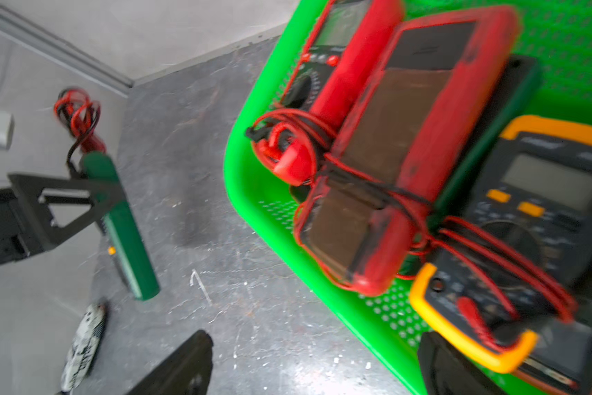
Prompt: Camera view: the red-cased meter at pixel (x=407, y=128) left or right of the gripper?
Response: right

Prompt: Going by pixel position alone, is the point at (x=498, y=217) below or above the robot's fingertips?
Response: above

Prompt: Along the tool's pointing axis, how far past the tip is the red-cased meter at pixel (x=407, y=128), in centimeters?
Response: 9.4

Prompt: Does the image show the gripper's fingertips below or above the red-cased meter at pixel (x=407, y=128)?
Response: below

